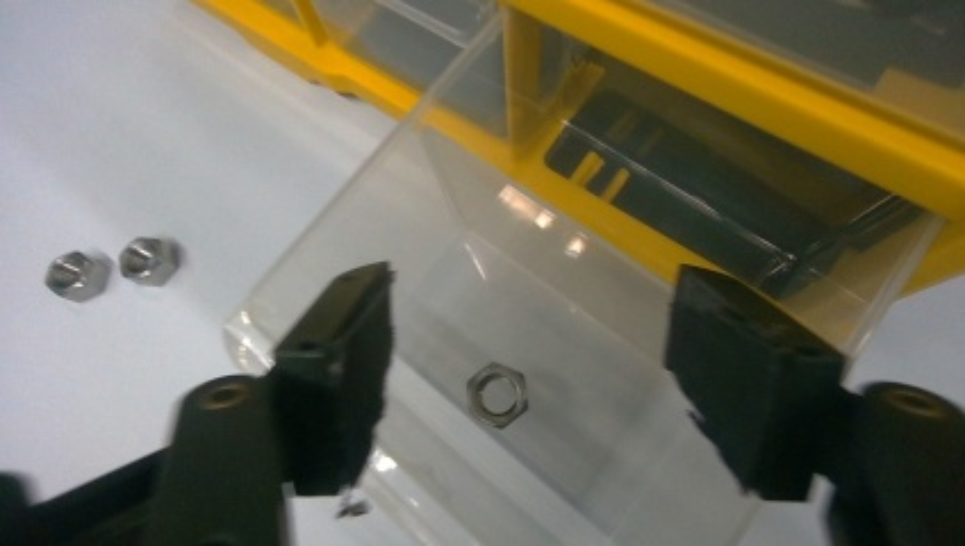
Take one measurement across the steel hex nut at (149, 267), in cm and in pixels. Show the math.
Actual size ~ 2.2 cm
Edge pixels: (149, 240), (149, 285)
Size in pixels = 285 - 240 = 45 px
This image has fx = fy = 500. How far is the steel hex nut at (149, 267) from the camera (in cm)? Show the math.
Distance = focal length * actual size / size in pixels = 500 * 2.2 / 45 = 24.4 cm
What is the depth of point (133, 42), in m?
0.297
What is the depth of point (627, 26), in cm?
11.9
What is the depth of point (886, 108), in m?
0.100
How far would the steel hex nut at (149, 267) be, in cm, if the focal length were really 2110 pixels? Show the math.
Distance = focal length * actual size / size in pixels = 2110 * 2.2 / 45 = 103.2 cm
